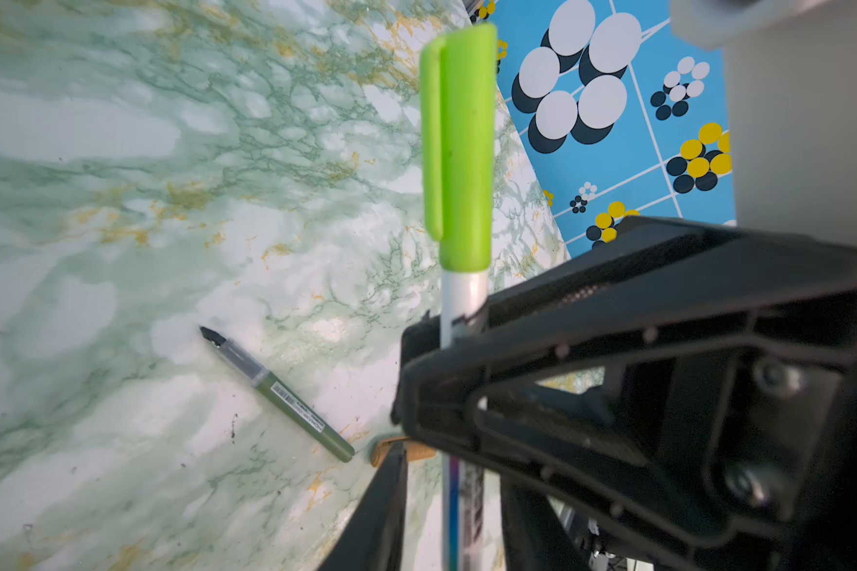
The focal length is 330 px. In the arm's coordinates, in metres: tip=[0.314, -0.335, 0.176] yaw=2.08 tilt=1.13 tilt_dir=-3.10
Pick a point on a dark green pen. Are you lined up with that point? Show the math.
Dark green pen: at (264, 381)
Spot straight below the gripper: (266, 455)
Gap right in the image ≈ -0.014 m
Gap up in the image ≈ 0.037 m
Image right, in the arm's axes = (cos(yaw), sin(yaw)) = (cos(2.08), sin(2.08)) = (-0.487, 0.873)
Image up, in the arm's axes = (-sin(yaw), cos(yaw)) = (-0.873, -0.487)
Move = gap right × image right + gap up × image up = -0.014 × (-0.487, 0.873) + 0.037 × (-0.873, -0.487) = (-0.025, -0.030) m
Goal = tip + move = (0.314, -0.335) + (-0.025, -0.030) = (0.289, -0.365) m
Length of the move = √((-0.025)² + (-0.030)²) = 0.039 m
Lined up (within 0.02 m)? 0.039 ≥ 0.02, so no
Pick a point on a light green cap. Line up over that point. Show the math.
Light green cap: at (459, 57)
Spot straight below the gripper: (266, 455)
Gap right in the image ≈ -0.049 m (measured parallel to the ground, though from here the point appears right of the landing spot)
Gap up in the image ≈ 0.057 m
Image right, in the arm's axes = (cos(yaw), sin(yaw)) = (cos(2.08), sin(2.08)) = (-0.487, 0.873)
Image up, in the arm's axes = (-sin(yaw), cos(yaw)) = (-0.873, -0.487)
Move = gap right × image right + gap up × image up = -0.049 × (-0.487, 0.873) + 0.057 × (-0.873, -0.487) = (-0.026, -0.071) m
Goal = tip + move = (0.314, -0.335) + (-0.026, -0.071) = (0.288, -0.406) m
Length of the move = √((-0.026)² + (-0.071)²) = 0.076 m
Lined up already (within 0.02 m)? 0.076 ≥ 0.02, so no
